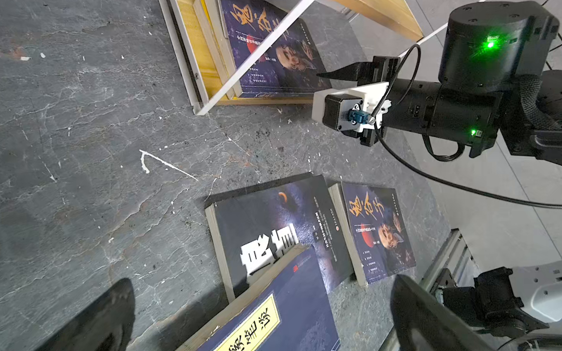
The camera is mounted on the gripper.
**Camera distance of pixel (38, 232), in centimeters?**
About 19.1cm

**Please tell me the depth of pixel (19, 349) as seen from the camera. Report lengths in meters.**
About 0.171m

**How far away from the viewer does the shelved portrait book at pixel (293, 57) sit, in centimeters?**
About 37.1cm

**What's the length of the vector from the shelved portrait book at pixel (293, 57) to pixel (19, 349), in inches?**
About 15.3in

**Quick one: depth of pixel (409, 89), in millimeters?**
About 290mm

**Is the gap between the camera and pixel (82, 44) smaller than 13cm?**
No

